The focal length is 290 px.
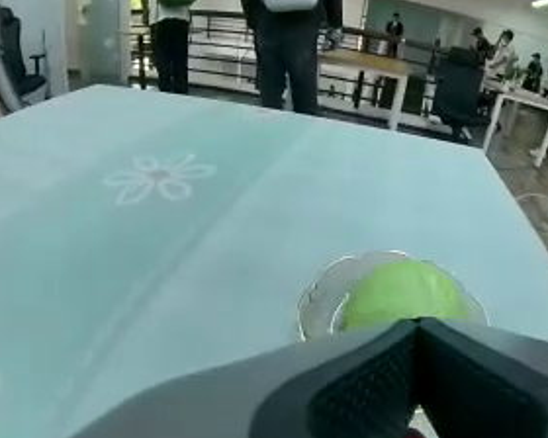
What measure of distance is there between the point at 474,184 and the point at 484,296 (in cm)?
28.3

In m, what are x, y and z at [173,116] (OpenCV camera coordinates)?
(-0.228, -0.213, 0.661)

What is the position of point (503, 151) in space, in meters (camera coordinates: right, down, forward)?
(2.394, -0.712, 2.432)

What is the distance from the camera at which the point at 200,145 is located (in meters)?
0.541

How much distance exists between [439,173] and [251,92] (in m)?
3.407

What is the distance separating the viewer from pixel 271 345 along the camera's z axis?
240 mm

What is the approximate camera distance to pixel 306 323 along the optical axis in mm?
243

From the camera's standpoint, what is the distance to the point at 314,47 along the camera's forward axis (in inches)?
61.95

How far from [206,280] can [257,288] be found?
0.049 m

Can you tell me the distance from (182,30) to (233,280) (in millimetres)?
2872

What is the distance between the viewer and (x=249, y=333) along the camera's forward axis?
25.0 cm

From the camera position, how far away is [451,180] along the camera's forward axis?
0.455 m

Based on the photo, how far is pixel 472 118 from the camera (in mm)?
2200

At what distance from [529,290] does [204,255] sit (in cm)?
35.8

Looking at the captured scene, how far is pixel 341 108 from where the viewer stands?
9.859 feet

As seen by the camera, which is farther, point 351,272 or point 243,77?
point 243,77

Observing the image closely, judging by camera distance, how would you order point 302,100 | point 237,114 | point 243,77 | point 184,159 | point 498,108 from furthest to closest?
point 243,77 → point 498,108 → point 302,100 → point 237,114 → point 184,159

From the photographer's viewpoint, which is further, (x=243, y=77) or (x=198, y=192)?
(x=243, y=77)

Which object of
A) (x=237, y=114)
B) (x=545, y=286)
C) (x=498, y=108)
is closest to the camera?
(x=545, y=286)

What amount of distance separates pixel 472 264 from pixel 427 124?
2889 millimetres

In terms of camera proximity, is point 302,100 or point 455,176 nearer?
point 455,176

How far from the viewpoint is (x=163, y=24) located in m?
2.376

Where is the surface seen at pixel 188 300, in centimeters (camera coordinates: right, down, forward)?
(-7.7, 7.1, 28.1)
